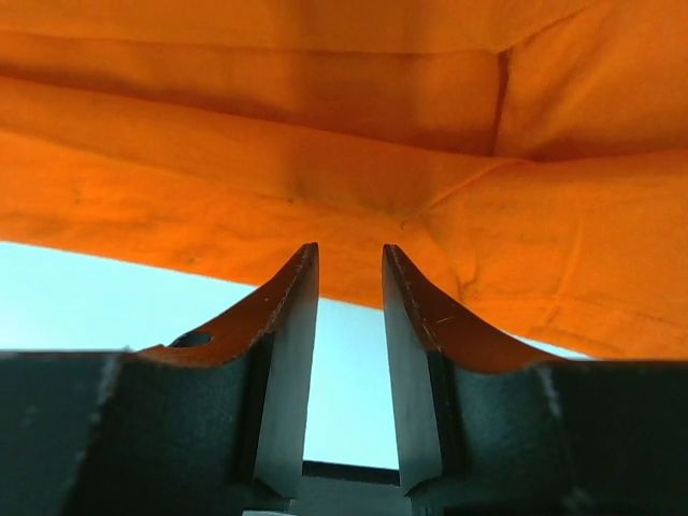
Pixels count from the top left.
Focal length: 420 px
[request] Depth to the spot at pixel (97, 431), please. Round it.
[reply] 4 cm
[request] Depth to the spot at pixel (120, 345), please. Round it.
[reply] 26 cm
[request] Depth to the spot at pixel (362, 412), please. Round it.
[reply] 27 cm
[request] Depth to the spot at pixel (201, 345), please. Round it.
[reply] 8 cm
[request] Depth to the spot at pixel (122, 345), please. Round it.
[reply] 26 cm
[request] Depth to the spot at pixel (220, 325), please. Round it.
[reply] 9 cm
